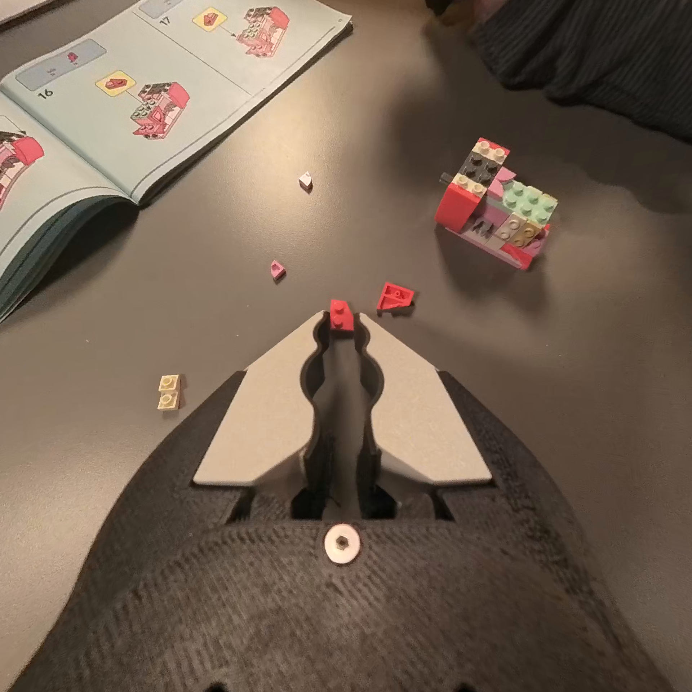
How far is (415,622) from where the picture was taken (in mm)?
42

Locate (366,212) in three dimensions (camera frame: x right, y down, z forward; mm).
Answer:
(12, -80, 173)

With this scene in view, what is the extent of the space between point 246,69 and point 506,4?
171 mm

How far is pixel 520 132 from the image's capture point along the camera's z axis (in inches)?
7.51

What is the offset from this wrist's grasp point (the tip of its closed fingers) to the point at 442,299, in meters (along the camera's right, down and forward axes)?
(0.053, -0.011, 0.010)

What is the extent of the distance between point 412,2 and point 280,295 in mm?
249

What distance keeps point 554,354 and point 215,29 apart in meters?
0.304

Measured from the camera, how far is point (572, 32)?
0.181 m

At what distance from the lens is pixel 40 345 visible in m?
0.148

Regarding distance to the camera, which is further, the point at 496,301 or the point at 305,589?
the point at 496,301

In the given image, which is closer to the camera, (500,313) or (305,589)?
(305,589)

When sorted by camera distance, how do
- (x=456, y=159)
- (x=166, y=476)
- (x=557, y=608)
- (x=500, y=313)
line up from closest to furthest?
(x=557, y=608) → (x=166, y=476) → (x=500, y=313) → (x=456, y=159)

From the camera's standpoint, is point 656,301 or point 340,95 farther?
point 340,95

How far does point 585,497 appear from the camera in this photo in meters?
0.140

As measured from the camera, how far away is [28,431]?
0.138 metres

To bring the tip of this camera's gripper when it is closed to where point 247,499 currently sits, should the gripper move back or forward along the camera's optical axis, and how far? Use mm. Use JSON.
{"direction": "back", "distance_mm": 91}

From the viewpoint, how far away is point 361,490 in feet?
0.451

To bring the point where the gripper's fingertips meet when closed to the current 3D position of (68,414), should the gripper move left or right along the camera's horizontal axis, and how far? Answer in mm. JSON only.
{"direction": "left", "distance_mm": 135}

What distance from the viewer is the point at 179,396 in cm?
14.4

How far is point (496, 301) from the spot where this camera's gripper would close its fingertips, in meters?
0.085

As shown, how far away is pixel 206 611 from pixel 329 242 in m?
0.160

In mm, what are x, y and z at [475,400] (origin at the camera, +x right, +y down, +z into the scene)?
(38, 16, 85)

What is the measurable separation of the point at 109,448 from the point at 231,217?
135mm

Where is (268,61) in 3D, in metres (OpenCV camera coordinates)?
(-0.052, -0.192, 0.196)

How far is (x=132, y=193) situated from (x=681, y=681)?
0.354 meters

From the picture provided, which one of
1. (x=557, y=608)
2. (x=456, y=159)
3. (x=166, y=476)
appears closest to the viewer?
(x=557, y=608)

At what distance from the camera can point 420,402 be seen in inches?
3.32
